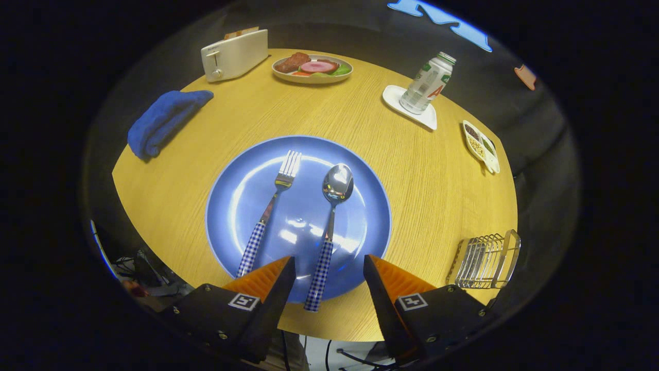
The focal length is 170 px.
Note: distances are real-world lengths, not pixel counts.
The vector from the spot at x=348, y=258 to the spot at x=302, y=185 has a length of one hundred seven millimetres.
distance from the spot at x=224, y=206 to the spot at x=201, y=251 is roughly eighty-two millimetres
By my estimate, the spot at x=456, y=141 is three hundred one millimetres from the camera.
Out of the spot at x=445, y=118 and the spot at x=285, y=279, the one further from the camera is the spot at x=445, y=118.
The camera's distance to the spot at x=201, y=251 comes out to one hundred forty millimetres.
